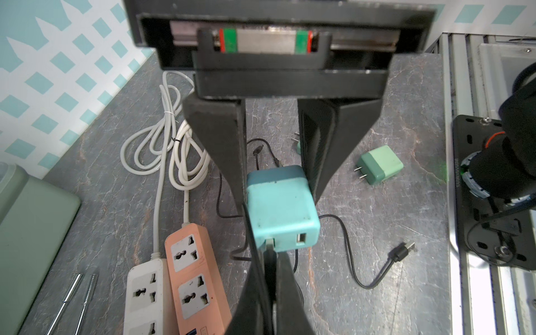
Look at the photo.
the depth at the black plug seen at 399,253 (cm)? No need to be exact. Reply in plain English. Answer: 23 centimeters, roughly.
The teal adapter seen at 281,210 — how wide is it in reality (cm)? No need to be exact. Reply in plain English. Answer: The teal adapter seen at 281,210: about 4 centimeters.
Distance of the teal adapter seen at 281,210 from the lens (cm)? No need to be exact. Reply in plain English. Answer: Looks like 11 centimeters.
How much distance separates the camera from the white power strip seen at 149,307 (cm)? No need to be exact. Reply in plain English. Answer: 22 centimeters, roughly.
